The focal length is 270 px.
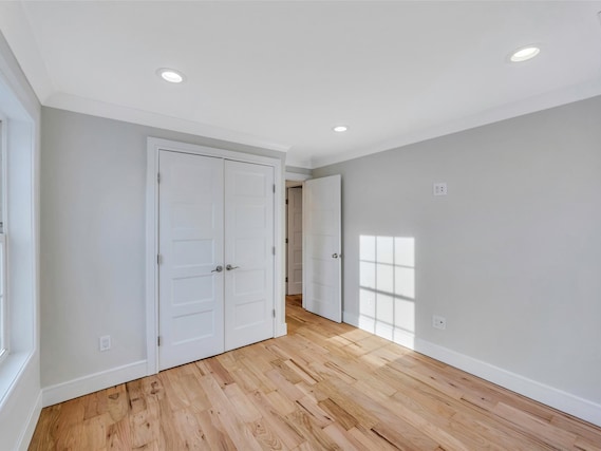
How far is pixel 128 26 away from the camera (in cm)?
131

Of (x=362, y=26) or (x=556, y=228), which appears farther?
(x=556, y=228)

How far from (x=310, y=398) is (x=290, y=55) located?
237 cm

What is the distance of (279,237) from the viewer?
3244 mm

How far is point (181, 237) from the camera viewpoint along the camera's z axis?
2.52 metres

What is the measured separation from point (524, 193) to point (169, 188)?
9.74 ft

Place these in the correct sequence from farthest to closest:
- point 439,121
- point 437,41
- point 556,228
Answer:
point 439,121, point 556,228, point 437,41

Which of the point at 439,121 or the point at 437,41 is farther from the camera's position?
the point at 439,121

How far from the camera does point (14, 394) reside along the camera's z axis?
140 centimetres

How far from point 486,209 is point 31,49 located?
3273 mm

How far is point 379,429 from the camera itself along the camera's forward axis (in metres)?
1.80

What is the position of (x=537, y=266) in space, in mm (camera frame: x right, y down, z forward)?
(1808, 315, 2110)

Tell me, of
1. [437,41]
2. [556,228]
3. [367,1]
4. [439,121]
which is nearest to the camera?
[367,1]

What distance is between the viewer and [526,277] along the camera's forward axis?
2.16 metres

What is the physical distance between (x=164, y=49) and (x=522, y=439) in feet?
10.3

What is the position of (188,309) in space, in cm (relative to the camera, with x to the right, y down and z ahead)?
(-107, 80, 256)

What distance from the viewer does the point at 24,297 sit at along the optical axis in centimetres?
173

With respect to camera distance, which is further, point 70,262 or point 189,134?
point 189,134

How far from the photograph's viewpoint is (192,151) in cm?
259

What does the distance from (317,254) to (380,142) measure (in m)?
1.74

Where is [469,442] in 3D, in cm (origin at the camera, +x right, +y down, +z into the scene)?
(104, 134, 170)

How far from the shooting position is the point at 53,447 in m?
1.60

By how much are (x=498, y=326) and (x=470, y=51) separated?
2106 mm
